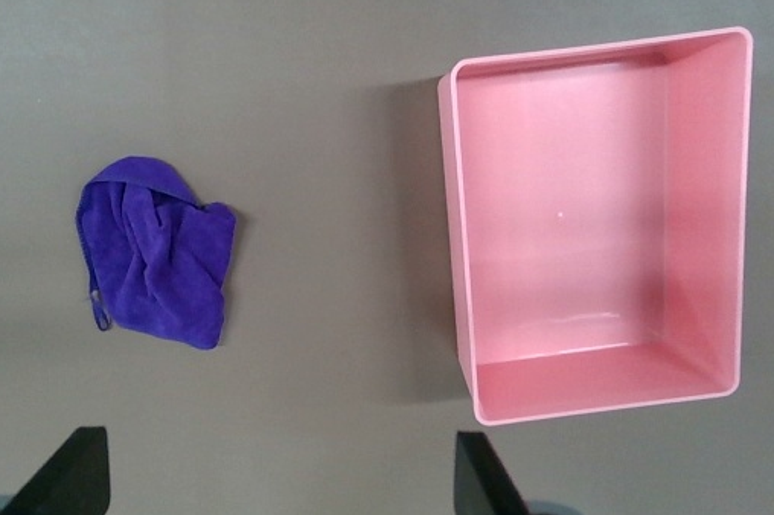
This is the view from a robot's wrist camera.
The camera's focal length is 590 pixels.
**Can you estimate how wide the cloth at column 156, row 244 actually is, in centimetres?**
15.0 centimetres

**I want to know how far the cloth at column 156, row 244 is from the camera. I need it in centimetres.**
54.7 centimetres

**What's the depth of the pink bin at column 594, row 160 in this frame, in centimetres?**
57.2 centimetres

